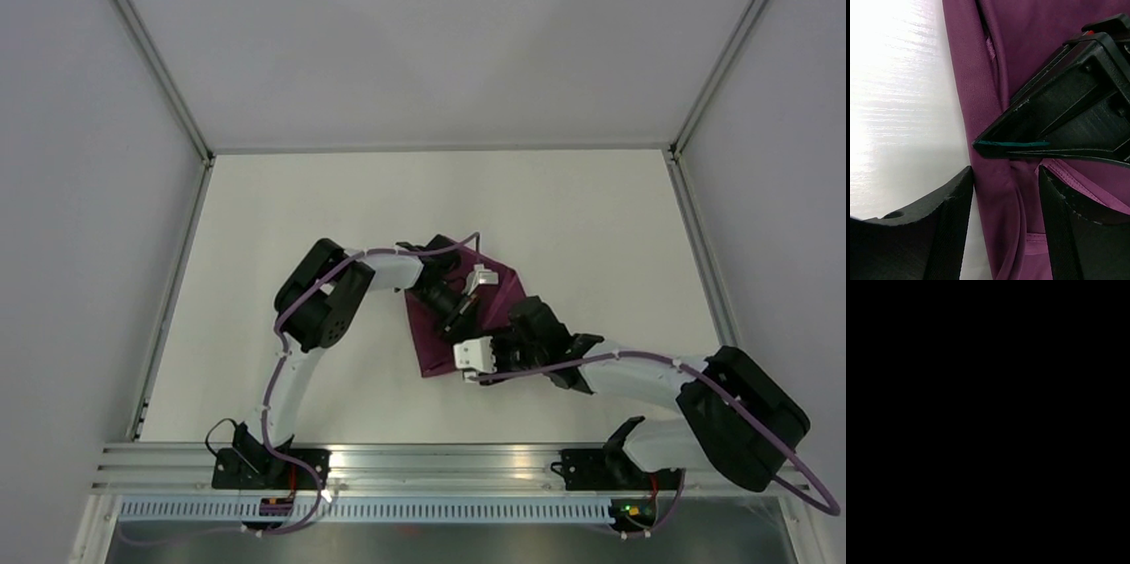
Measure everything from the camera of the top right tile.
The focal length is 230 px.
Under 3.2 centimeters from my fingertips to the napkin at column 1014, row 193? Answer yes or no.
yes

